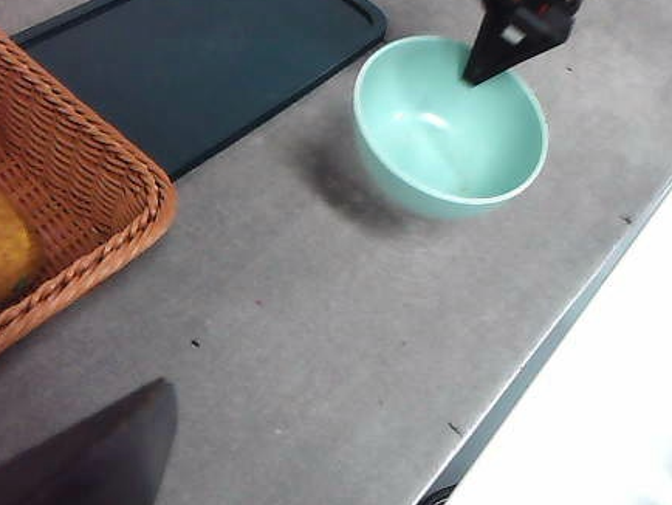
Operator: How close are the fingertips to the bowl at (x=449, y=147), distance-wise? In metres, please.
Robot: Around 0.394 m.
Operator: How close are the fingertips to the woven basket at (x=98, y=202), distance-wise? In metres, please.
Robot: Around 0.355 m.
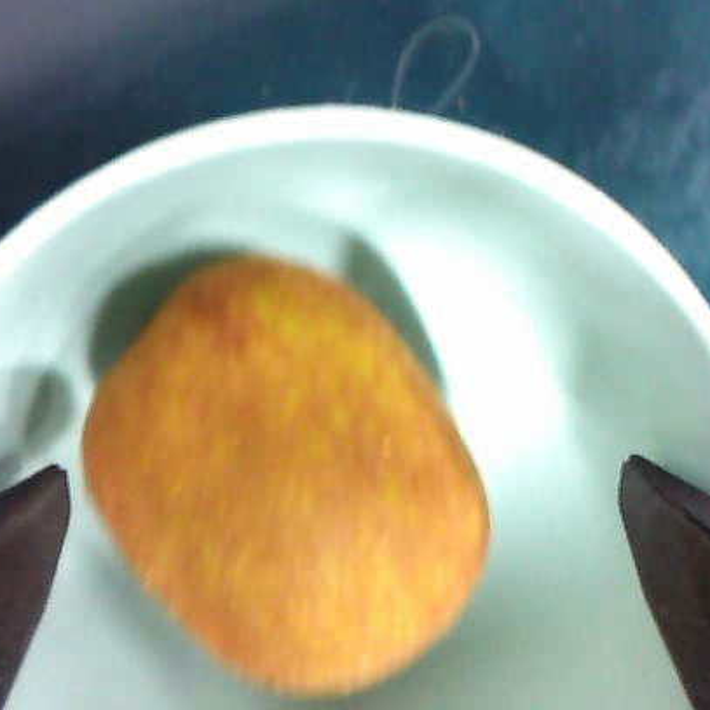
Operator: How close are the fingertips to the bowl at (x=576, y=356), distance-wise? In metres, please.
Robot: Around 0.048 m.
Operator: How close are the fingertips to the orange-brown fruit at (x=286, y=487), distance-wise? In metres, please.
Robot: Around 0.012 m.
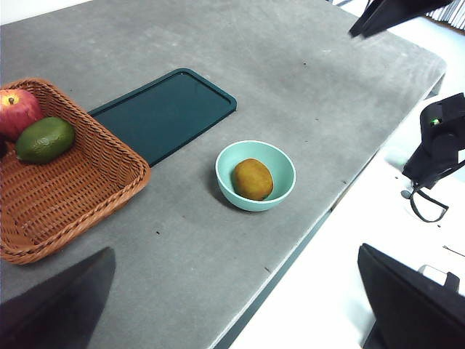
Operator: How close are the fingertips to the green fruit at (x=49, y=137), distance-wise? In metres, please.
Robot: Around 0.440 m.
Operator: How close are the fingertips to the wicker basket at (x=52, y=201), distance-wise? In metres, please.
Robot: Around 0.418 m.
